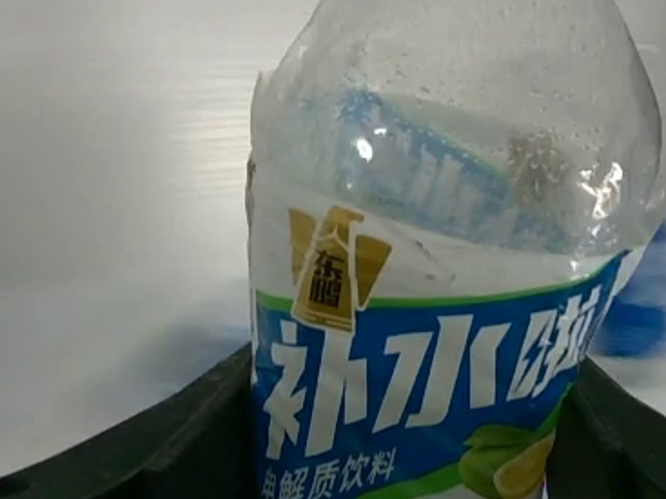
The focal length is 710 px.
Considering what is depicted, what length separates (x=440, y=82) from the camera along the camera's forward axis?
0.389ft

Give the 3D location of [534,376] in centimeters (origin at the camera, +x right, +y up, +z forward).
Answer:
(3.1, -1.9, 10.5)

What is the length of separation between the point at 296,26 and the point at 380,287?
24.9 centimetres

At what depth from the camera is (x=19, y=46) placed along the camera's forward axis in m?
0.283

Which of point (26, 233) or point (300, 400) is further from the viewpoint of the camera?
point (26, 233)

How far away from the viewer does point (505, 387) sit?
104 millimetres

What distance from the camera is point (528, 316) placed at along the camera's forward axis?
0.334 feet

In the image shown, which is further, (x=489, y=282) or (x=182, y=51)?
(x=182, y=51)

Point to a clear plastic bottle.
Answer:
(440,285)

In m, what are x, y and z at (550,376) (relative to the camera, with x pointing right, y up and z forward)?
(0.034, -0.020, 0.106)

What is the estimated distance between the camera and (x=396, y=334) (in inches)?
4.05

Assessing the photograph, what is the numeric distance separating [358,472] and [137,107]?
228 mm

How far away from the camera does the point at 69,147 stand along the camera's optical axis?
29.3 centimetres

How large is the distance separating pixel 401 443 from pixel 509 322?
0.082 ft

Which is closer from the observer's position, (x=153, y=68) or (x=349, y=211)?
(x=349, y=211)

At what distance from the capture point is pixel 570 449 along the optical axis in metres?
0.102

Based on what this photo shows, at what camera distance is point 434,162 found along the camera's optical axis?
11.1cm

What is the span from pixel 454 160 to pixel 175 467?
0.198 feet
